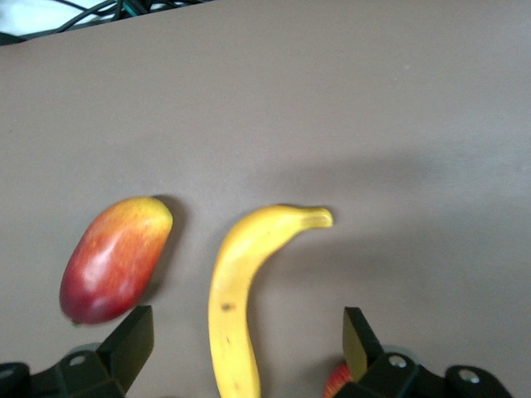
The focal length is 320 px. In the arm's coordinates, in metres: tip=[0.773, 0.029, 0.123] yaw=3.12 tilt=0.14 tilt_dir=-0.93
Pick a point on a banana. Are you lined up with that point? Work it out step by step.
Banana: at (237, 291)
Spot straight below the gripper: (269, 274)
Offset right in the image ≈ -0.022 m
Offset up in the image ≈ -0.004 m
Image right, in the arm's axes = (cos(yaw), sin(yaw)) = (cos(3.12), sin(3.12)) = (-1.000, 0.022)
Image up, in the arm's axes = (-sin(yaw), cos(yaw)) = (-0.022, -1.000)
Move = offset right * image right + offset up * image up = -0.022 * (-1.000, 0.022) + (-0.004) * (-0.022, -1.000) = (0.022, 0.004) m
Goal = tip + move = (0.773, 0.029) + (0.022, 0.004) = (0.795, 0.033) m
Distance to move = sqrt(0.022^2 + 0.004^2) = 0.022 m
Lined up (within 0.02 m)? 0.022 >= 0.02, so no
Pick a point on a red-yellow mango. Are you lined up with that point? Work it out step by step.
Red-yellow mango: at (114, 259)
Spot straight below the gripper: (269, 274)
Offset right in the image ≈ -0.113 m
Offset up in the image ≈ 0.024 m
Image right, in the arm's axes = (cos(yaw), sin(yaw)) = (cos(3.12), sin(3.12)) = (-1.000, 0.022)
Image up, in the arm's axes = (-sin(yaw), cos(yaw)) = (-0.022, -1.000)
Move = offset right * image right + offset up * image up = -0.113 * (-1.000, 0.022) + 0.024 * (-0.022, -1.000) = (0.112, -0.026) m
Goal = tip + move = (0.773, 0.029) + (0.112, -0.026) = (0.885, 0.003) m
Distance to move = sqrt(0.112^2 + (-0.026)^2) = 0.115 m
Lined up (within 0.02 m)? 0.115 >= 0.02, so no
